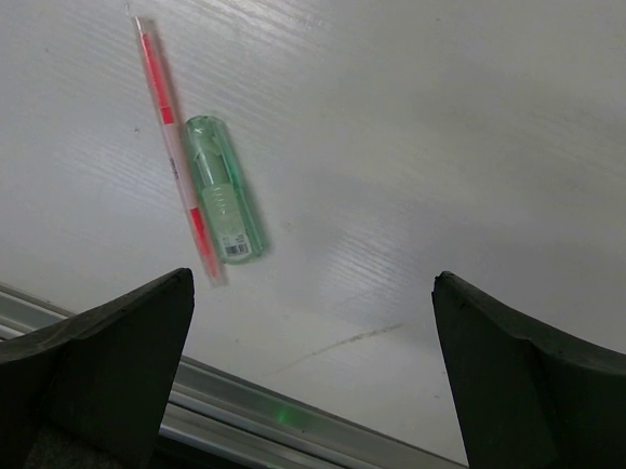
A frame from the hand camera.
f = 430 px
Along the optical axis, what's the offset from the spot at (x=54, y=82) to the spot at (x=32, y=279)? Roughly is fine. Spell it out.
Five centimetres

Which object has the greater depth, the spot at (x=478, y=10) or the spot at (x=115, y=219)?
The spot at (x=115, y=219)

If you stretched a string from the spot at (x=385, y=76) straight to the spot at (x=205, y=81), how long would it be? Roughly is fine. Spell it out.
Nine centimetres

